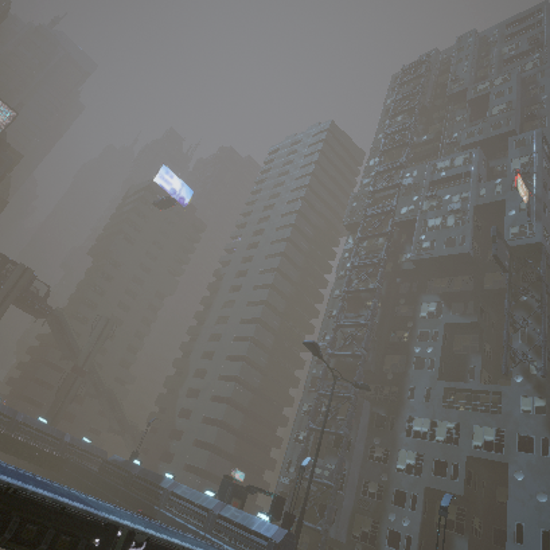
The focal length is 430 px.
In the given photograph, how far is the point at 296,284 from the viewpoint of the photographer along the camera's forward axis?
237ft

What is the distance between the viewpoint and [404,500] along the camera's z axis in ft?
127

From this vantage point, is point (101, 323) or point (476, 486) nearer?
point (476, 486)

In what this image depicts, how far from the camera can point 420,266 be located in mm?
48849

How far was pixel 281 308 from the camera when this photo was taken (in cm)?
6768

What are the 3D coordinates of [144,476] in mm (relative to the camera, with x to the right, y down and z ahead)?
(-11807, 17727, 38910)

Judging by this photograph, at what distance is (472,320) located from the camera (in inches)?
1716

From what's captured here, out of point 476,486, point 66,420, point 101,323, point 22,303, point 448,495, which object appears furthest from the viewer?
point 66,420

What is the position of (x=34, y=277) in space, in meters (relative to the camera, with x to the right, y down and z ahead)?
(-34.26, 0.27, 57.90)

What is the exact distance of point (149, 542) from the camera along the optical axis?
17.2m

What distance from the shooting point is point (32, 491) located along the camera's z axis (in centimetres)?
1357

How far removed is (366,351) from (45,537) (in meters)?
36.3

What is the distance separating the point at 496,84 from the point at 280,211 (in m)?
36.7

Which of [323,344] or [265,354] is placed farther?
[265,354]

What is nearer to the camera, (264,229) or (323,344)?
(323,344)

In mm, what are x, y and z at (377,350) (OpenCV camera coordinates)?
(10289, 7545, 47017)

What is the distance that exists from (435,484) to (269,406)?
1147 inches

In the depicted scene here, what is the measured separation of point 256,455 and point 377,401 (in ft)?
76.8

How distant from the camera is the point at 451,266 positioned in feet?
155

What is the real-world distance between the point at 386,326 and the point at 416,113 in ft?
109

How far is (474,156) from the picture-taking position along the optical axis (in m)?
50.4

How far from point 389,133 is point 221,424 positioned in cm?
4788

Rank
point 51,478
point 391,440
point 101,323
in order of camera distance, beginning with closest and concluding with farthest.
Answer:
point 391,440, point 51,478, point 101,323
